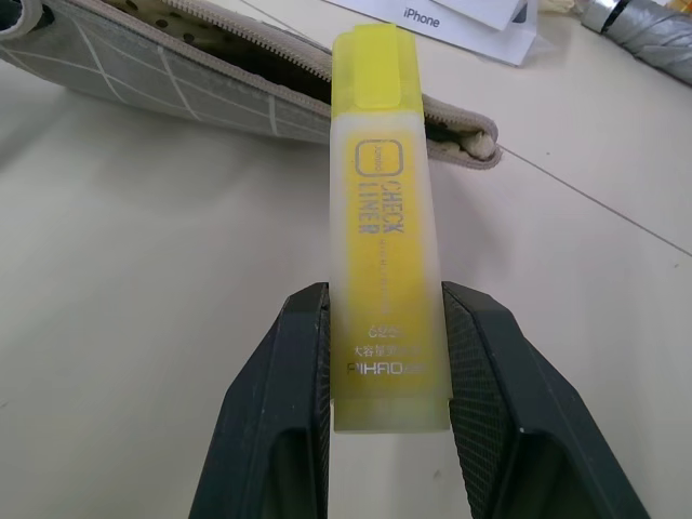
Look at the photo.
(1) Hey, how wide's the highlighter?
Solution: The highlighter is roughly 0.024 metres across.
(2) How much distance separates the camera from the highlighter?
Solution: The highlighter has a depth from the camera of 0.098 metres.
